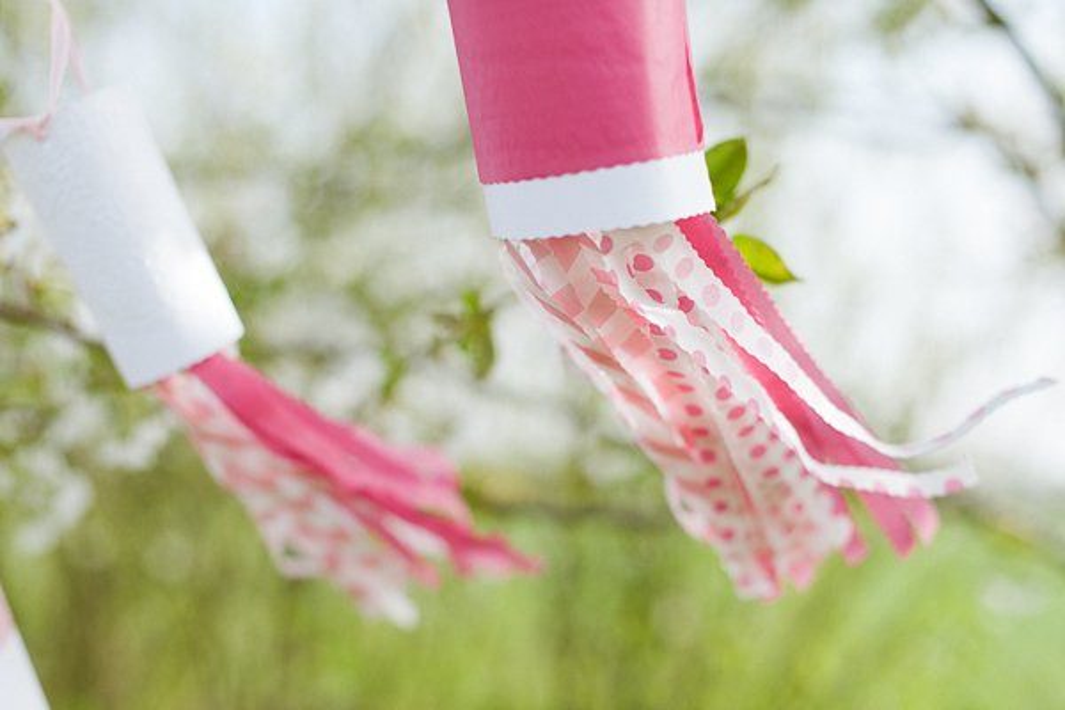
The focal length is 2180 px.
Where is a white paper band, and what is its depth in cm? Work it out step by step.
Location: (600, 199)
Opposite edges: (489, 215), (709, 183)
Size in the image = √((709 - 489)² + (215 - 183)²) = 222 px
Actual size ≈ 7.8 cm
Depth = focal length × actual size / size in the image = 2180 × 7.8 / 222 = 76.6 cm
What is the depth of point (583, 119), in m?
0.758
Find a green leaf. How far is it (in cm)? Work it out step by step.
Location: (726, 169)
Opposite edges: (719, 208), (732, 139)
Size in the image = √((732 - 719)² + (208 - 139)²) = 70 px
Actual size ≈ 2.8 cm
Depth = focal length × actual size / size in the image = 2180 × 2.8 / 70 = 87.2 cm
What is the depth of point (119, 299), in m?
0.886
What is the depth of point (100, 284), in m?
0.887
